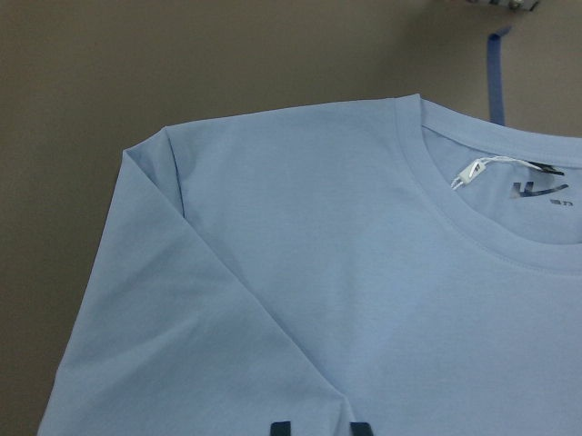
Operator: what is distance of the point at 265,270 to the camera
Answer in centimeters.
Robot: approx. 23.0 centimeters
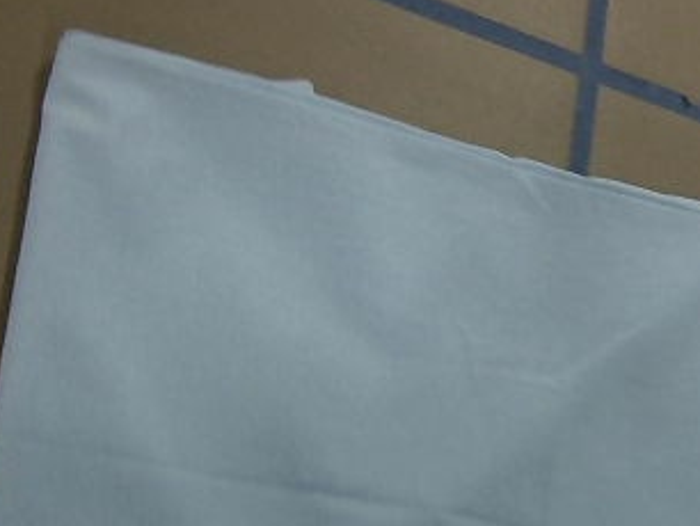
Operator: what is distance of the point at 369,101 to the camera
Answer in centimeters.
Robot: approx. 42.3 centimeters
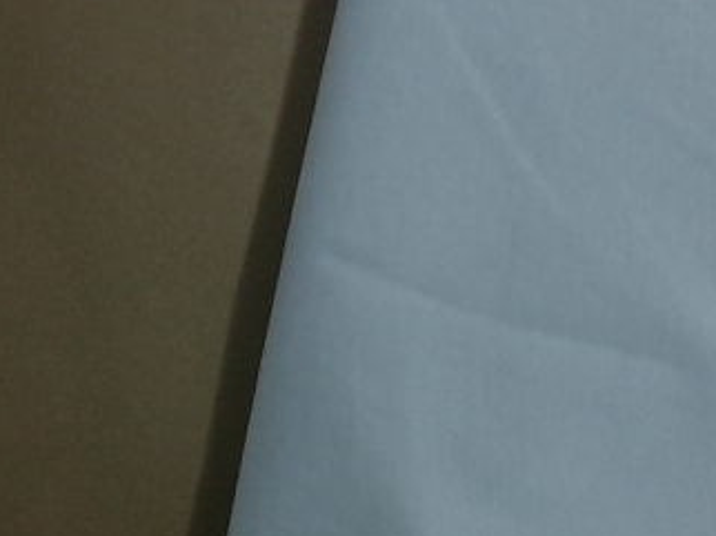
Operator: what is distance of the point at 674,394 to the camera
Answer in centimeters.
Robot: approx. 21.6 centimeters
